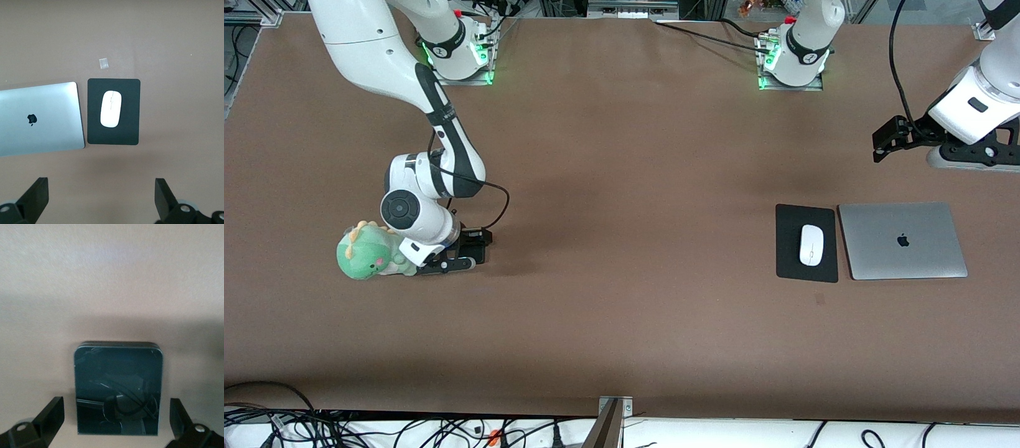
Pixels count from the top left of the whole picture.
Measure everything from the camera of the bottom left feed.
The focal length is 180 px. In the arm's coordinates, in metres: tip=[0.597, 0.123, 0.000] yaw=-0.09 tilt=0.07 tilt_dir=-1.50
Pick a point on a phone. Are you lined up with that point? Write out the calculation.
Phone: at (117, 388)
Going straight down, the gripper lands at: (118, 402)
Gap right in the picture: about 0.000 m
Gap up in the picture: about 0.019 m
Picture right, in the arm's axes = (cos(yaw), sin(yaw)) = (cos(-0.09), sin(-0.09)) = (0.996, -0.090)
Picture up, in the arm's axes = (-sin(yaw), cos(yaw)) = (0.090, 0.996)
Move = gap right * picture right + gap up * picture up = 0.000 * (0.996, -0.090) + 0.019 * (0.090, 0.996) = (0.002, 0.019) m
Goal = tip + move = (0.597, 0.123) + (0.002, 0.019) = (0.599, 0.142) m
Length of the move = sqrt(0.002^2 + 0.019^2) = 0.019 m
Lined up (within 0.02 m)? 0.019 < 0.02, so yes
